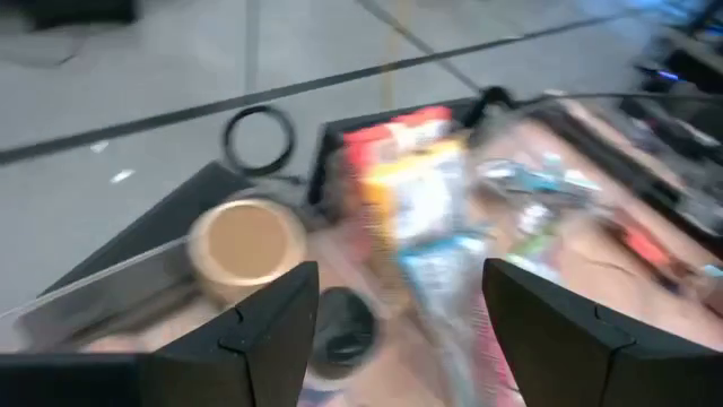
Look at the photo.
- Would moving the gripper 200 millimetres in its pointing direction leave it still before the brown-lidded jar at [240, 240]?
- No
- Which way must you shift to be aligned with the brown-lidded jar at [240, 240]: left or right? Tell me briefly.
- My answer: left.
